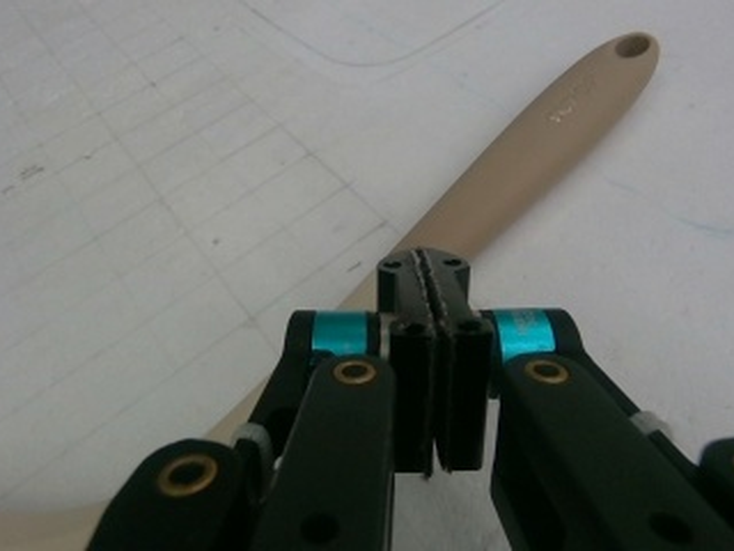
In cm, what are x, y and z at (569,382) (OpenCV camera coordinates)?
(2.6, 1.4, 6.5)

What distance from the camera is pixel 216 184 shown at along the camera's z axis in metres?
0.164

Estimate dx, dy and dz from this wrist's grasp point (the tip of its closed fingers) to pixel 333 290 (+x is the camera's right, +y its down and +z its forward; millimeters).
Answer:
(-18, -2, 25)

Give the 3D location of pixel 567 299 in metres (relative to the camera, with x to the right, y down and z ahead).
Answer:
(0.052, 0.006, 0.128)

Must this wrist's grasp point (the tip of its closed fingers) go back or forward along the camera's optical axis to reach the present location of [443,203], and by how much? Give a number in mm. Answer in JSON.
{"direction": "forward", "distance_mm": 22}

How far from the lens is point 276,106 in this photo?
0.181 meters

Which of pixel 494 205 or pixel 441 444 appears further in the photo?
pixel 494 205

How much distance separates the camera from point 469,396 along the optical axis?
0.075 m

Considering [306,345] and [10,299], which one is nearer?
[306,345]

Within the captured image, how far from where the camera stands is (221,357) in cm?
13.0

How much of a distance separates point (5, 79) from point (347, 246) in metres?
0.179

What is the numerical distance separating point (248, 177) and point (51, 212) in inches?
2.66

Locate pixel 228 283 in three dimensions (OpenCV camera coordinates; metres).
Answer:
(-0.040, 0.002, 0.142)

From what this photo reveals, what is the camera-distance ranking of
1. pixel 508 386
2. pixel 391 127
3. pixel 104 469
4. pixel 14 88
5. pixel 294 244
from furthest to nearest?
pixel 14 88, pixel 391 127, pixel 294 244, pixel 104 469, pixel 508 386

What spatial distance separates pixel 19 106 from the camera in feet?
0.653

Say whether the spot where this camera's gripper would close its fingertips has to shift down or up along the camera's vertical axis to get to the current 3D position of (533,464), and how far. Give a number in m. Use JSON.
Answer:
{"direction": "down", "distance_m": 0.016}

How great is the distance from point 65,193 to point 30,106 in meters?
0.058

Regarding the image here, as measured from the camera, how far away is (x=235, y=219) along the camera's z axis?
6.09 inches

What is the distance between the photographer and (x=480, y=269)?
13.1 cm

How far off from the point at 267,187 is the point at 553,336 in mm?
110

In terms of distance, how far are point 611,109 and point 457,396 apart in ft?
0.379

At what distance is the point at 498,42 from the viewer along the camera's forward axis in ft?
0.612

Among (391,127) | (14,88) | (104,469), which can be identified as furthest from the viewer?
(14,88)

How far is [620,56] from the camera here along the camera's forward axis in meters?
0.148

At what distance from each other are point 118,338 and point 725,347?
0.155 m

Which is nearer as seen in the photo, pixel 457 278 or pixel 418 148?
pixel 457 278

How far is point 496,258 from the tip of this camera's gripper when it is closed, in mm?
35
